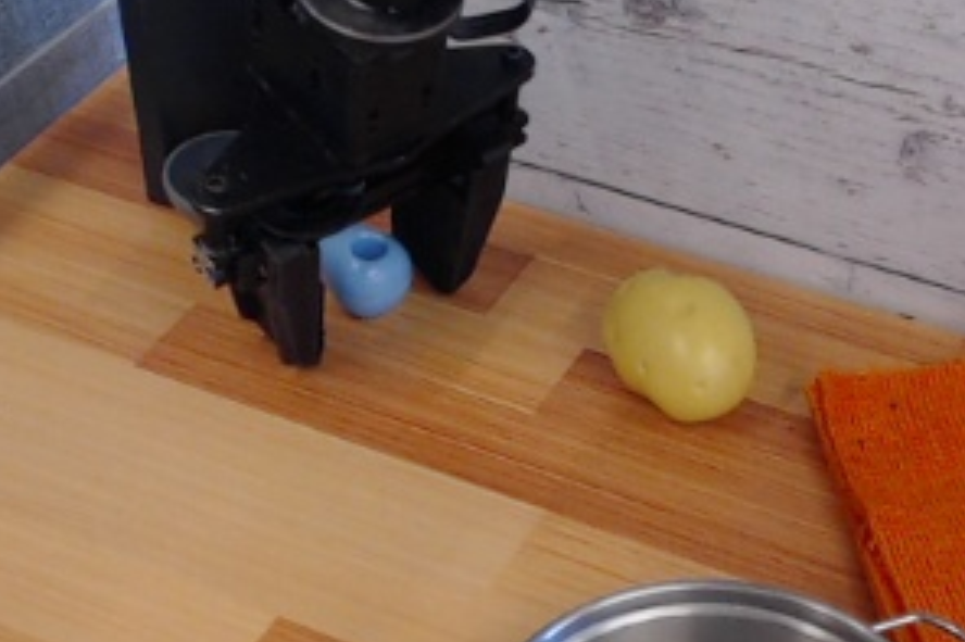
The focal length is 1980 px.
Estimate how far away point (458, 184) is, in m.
0.52
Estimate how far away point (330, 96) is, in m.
0.47
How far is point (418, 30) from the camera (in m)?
0.45
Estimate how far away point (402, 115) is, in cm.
48.1
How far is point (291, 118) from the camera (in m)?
0.49
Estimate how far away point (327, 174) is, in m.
0.48
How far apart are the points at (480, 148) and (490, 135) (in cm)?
0.5
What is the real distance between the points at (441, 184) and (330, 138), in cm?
5.3
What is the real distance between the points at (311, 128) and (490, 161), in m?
0.05
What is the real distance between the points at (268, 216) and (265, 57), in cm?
4.0
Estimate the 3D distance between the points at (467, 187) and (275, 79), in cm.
5.9
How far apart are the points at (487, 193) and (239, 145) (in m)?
0.07
